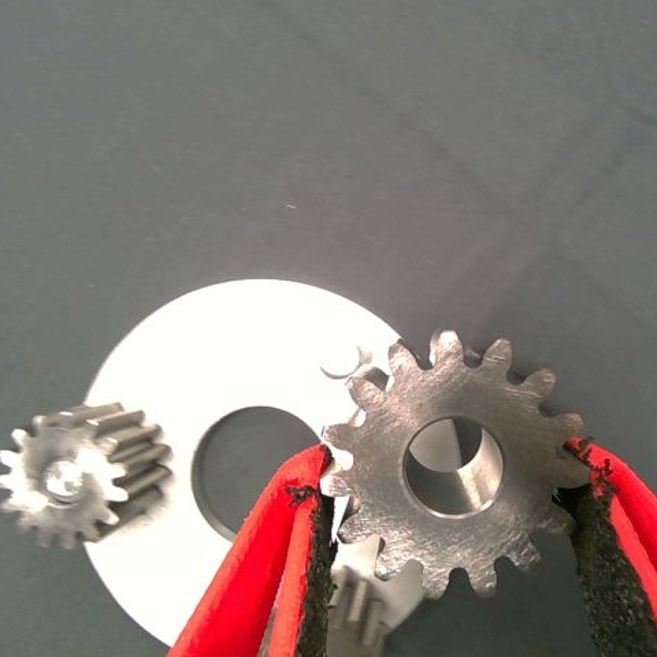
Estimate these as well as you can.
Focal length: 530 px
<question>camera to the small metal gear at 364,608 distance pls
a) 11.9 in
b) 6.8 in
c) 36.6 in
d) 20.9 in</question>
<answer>b</answer>
